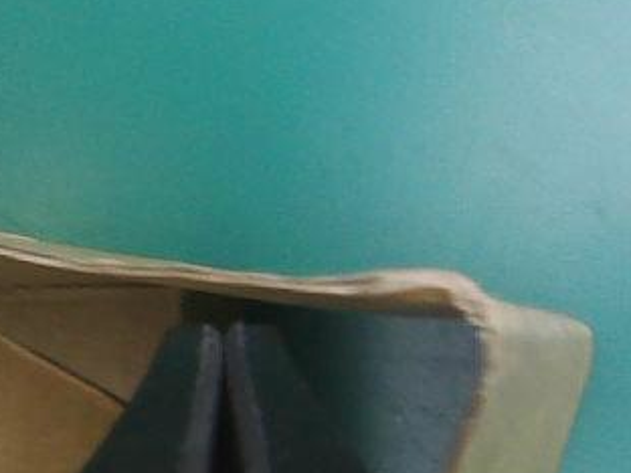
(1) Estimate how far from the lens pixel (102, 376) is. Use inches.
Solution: Roughly 12.4 inches.
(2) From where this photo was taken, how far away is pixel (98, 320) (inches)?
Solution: Roughly 12.5 inches.
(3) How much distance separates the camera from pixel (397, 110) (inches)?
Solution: Roughly 12.1 inches.
